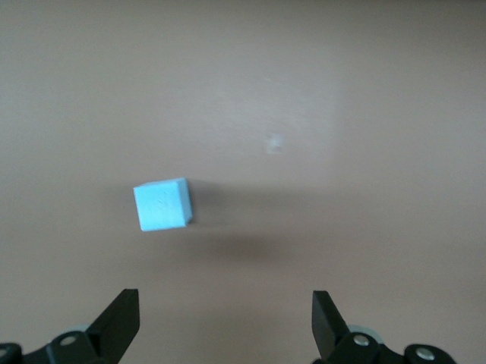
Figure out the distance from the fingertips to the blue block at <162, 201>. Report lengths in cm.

25.7

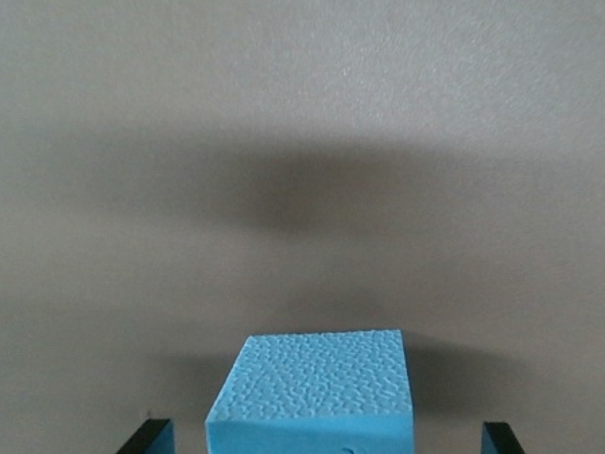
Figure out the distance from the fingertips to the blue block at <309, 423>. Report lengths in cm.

3.0

